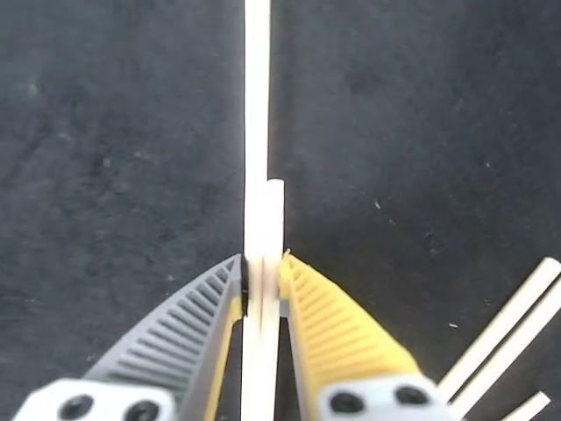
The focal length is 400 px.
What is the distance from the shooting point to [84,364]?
13.8 centimetres

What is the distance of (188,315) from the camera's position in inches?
3.85

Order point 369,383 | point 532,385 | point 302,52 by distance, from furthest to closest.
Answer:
point 532,385, point 302,52, point 369,383

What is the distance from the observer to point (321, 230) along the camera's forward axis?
0.412 feet

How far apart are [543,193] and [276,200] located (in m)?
0.083

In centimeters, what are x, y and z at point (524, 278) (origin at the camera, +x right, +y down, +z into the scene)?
(8.5, 2.5, 13.4)

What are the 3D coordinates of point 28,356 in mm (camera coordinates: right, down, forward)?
(-83, 52, 136)

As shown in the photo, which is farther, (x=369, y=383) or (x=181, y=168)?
(x=181, y=168)

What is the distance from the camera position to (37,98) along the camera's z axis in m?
0.109

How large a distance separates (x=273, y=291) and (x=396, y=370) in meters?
0.049

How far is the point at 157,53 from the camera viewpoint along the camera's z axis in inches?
4.19

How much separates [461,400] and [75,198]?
6.01 inches

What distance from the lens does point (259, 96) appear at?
0.111m

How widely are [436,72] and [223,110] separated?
0.060m

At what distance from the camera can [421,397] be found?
0.074 metres

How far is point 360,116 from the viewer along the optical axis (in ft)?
0.375

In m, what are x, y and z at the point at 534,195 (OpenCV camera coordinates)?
(0.082, -0.003, 0.125)

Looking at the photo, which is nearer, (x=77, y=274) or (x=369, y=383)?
(x=369, y=383)

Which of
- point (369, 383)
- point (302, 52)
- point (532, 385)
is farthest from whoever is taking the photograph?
point (532, 385)

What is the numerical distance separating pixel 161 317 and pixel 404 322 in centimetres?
8.5

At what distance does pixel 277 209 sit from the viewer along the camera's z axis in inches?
4.75

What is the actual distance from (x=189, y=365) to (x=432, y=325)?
9.2cm
